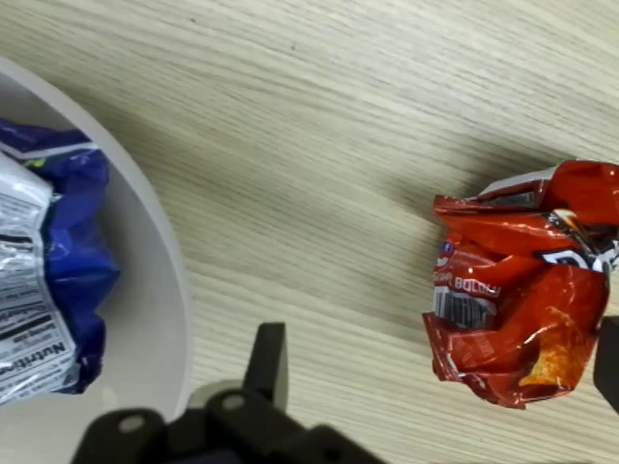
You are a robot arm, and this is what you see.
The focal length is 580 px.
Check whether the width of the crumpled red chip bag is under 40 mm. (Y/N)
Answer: N
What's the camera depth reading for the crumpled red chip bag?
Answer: approximately 254 mm
